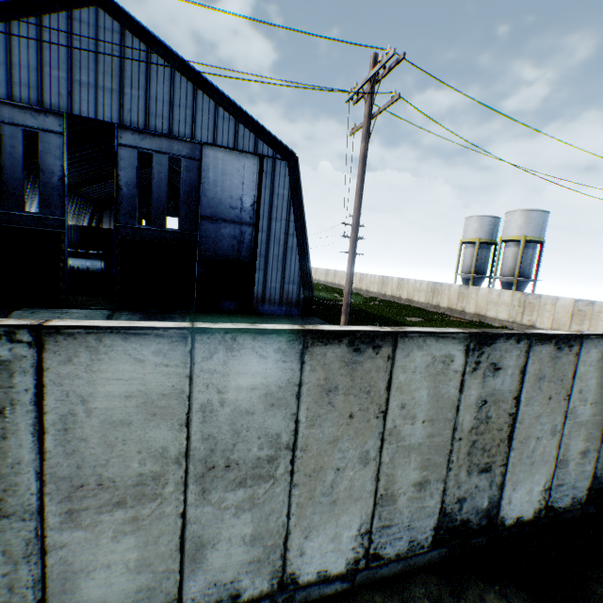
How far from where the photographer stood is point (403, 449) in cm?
411

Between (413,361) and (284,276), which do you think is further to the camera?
(284,276)

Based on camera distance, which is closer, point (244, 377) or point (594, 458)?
point (244, 377)

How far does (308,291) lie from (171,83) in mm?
15191

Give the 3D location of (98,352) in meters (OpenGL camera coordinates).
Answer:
(-1.84, -0.47, -2.74)

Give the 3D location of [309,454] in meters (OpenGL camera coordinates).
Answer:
(0.10, -1.84, -3.63)

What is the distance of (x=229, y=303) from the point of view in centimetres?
2052

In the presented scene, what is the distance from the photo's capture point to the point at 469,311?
1277 inches

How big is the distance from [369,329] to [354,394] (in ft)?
2.70

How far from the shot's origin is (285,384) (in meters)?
3.39

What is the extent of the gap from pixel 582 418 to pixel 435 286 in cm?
3403

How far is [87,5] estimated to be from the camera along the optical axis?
15734 millimetres

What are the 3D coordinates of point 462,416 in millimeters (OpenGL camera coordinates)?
(2335, -1678, -4383)

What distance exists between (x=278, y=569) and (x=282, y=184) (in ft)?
66.4

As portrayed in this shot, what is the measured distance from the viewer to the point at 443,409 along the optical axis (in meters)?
4.24

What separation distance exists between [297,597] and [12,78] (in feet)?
78.6

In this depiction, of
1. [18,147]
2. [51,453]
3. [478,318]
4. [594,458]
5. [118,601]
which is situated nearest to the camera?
[51,453]

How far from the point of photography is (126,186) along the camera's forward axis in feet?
57.3

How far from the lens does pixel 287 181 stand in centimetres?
2058

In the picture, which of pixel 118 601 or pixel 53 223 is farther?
pixel 53 223

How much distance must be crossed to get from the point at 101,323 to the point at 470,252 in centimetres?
4486

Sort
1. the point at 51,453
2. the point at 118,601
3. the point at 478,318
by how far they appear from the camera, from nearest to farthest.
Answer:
1. the point at 51,453
2. the point at 118,601
3. the point at 478,318

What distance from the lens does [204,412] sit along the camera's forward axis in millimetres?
3139
